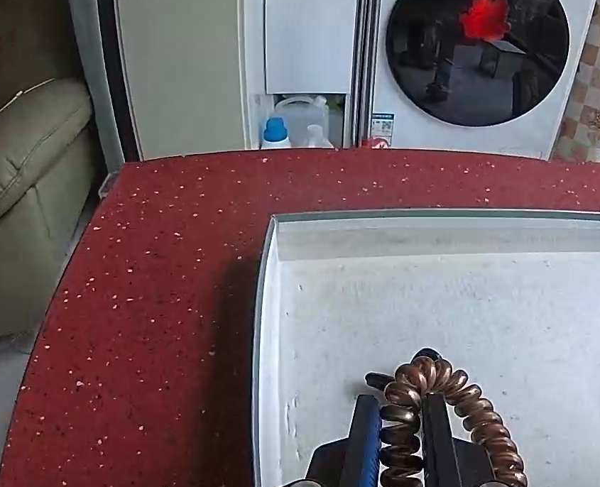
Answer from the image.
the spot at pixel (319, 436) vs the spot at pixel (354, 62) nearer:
spot at pixel (319, 436)
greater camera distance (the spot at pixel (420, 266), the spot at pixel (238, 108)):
spot at pixel (238, 108)
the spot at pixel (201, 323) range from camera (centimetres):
25
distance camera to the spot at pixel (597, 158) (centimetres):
117
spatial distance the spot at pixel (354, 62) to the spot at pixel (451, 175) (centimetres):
64
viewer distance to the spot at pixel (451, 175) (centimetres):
36
